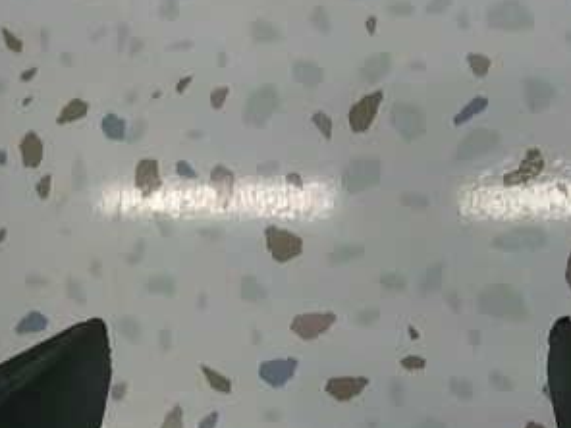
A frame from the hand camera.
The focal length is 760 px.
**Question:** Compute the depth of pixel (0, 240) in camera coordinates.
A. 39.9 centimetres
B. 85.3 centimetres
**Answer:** A

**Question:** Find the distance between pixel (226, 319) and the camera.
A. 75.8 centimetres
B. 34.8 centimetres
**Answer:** B

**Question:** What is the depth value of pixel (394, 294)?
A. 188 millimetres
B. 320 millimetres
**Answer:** B

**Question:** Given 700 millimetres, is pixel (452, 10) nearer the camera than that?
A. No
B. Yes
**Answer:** B

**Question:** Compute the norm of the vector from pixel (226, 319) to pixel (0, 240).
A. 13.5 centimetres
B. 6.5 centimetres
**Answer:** A

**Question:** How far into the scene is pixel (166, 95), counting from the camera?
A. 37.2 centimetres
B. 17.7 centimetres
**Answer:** A

